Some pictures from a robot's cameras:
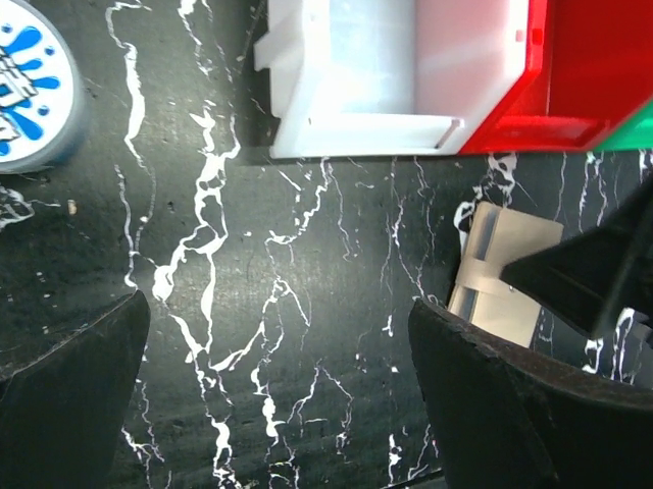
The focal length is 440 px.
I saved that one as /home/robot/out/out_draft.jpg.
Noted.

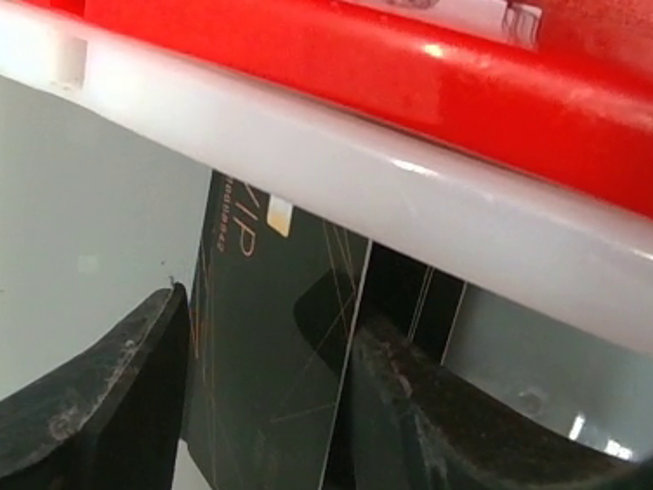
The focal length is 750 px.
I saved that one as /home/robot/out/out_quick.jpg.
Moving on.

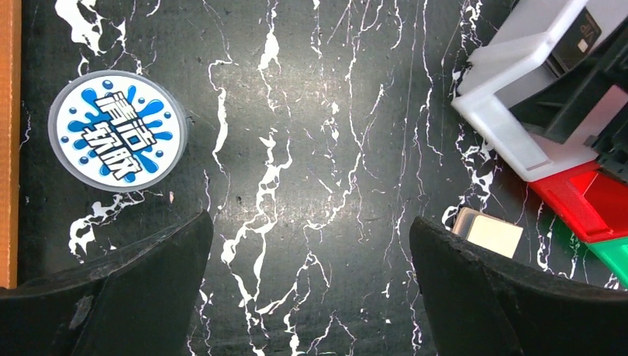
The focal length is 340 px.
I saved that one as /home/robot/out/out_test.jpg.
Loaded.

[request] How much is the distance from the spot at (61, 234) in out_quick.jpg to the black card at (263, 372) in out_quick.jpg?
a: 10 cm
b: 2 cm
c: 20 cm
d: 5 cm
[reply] d
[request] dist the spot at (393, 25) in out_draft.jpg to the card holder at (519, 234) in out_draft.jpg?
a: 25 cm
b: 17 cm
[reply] b
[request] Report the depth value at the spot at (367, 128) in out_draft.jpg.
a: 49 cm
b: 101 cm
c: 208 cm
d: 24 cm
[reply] d
